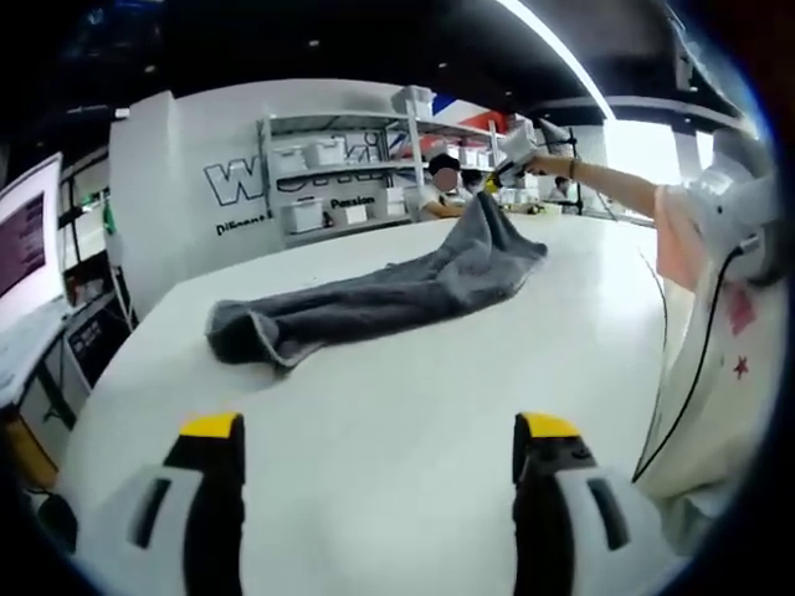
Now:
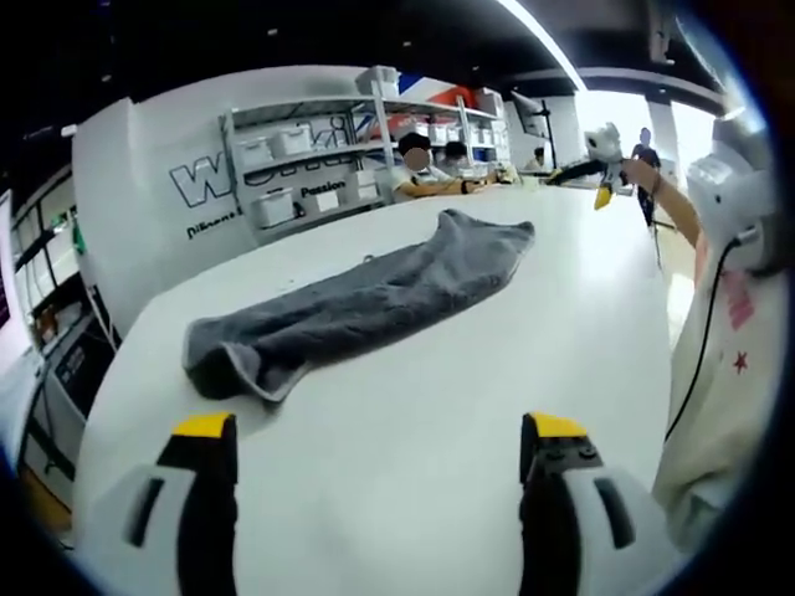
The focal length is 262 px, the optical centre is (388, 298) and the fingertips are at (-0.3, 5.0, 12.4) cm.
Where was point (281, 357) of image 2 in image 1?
[298, 332]
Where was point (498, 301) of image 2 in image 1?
[504, 306]
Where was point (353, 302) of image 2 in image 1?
[368, 294]
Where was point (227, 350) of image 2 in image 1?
[252, 317]
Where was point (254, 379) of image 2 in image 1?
[271, 343]
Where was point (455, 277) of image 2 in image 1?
[467, 282]
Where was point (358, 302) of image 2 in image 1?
[373, 294]
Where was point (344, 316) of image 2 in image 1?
[359, 306]
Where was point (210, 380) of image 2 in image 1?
[230, 344]
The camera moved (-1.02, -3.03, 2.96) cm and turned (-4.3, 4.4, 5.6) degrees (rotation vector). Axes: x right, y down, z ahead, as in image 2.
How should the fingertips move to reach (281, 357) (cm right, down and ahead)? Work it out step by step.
Same point in image 1: (298, 332)
Lens distortion: too large to triangulate
Depth by eye ~ 24.1 cm
Right of the camera ~ -10.7 cm
Down from the camera ~ 5.9 cm
From the fingertips = (right, down, depth) - fingertips = (-10.7, 5.9, 24.1) - (-0.3, 5.0, 12.4) = (-10.4, 0.9, 11.7) cm
Is that point where the fingertips would close? no
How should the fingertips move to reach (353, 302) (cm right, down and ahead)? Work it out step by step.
Same point in image 1: (368, 294)
Lens distortion: small
Corrected for the turn = (368, 294) rotated by (4.3, -4.4, -5.6) degrees = (346, 277)
Parallax in y = 277 - 302 = -25 px
Pixels from centre = 277 - 298 = -21 px
Depth = (focal length * move down - pixels from centre * move ahead) / parallax = (262 * (-3.03) - (-21) * 2.96) / (-25) = (-793.86 - (-62.16)) / (-25) = -731.7 / (-25) = 29.3 cm
Right of the camera = (x - centre x) * depth / focal length = (353 - 388) * 29.3 / 262 = -3.9 cm
Down from the camera = (y - centre y) * depth / focal length = (302 - 298) * 29.3 / 262 = 0.4 cm
From the fingertips = (right, down, depth) - fingertips = (-3.9, 0.4, 29.3) - (-0.3, 5.0, 12.4) = (-3.6, -4.6, 16.9) cm
Is that point where the fingertips would close? no
